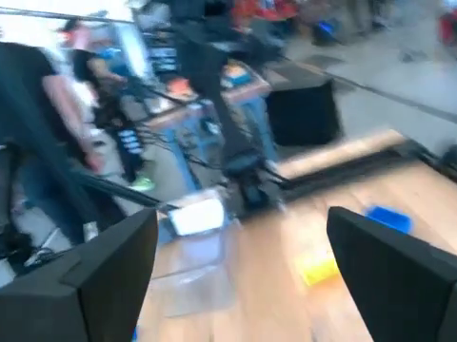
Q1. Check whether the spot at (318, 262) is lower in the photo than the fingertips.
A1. yes

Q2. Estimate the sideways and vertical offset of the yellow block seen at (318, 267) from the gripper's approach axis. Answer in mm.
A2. 149 mm to the right and 266 mm down

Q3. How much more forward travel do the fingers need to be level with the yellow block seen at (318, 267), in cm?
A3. about 31.0 cm

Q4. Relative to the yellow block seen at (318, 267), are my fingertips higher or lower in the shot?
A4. higher

